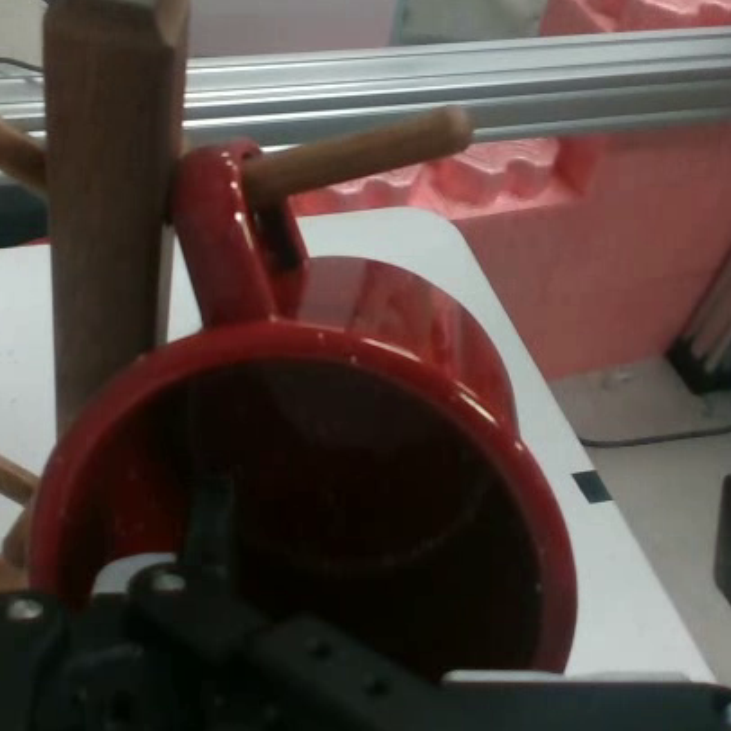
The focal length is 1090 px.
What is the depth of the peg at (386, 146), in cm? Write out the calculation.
Actual span ≈ 4.4 cm
Edges: (244, 185), (470, 124)
Span in pixels = √((470 - 244)² + (185 - 124)²) = 234 px
Distance from the camera = focal length · actual span / span in pixels = 1090 · 4.4 / 234 = 20.5 cm
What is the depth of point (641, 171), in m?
1.112
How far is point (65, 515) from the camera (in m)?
0.199
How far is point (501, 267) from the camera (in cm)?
115.4
